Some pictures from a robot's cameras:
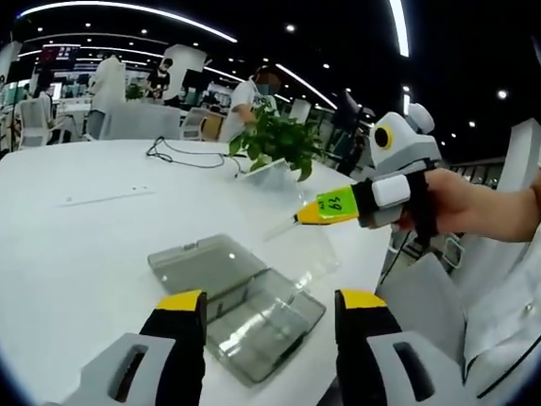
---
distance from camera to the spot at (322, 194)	14.7 cm
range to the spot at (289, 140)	63.9 cm
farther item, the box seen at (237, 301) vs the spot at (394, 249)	the spot at (394, 249)
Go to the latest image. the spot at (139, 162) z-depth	60.2 cm
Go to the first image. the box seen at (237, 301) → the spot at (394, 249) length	113.2 cm
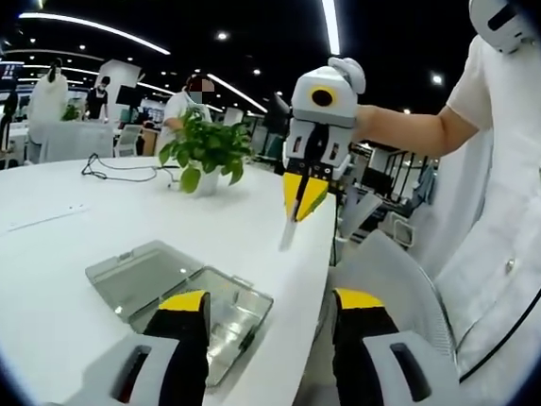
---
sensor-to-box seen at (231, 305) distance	26.9 cm
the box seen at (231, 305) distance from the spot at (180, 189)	56.0 cm
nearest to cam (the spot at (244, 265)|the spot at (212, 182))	the spot at (244, 265)
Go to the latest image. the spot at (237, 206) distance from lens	72.1 cm
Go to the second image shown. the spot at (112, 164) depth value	72.1 cm
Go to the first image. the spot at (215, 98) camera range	464.3 cm
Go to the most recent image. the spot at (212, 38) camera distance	277.7 cm
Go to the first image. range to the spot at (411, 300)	26.4 cm
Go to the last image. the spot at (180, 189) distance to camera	70.5 cm
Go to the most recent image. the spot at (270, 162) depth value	213.5 cm
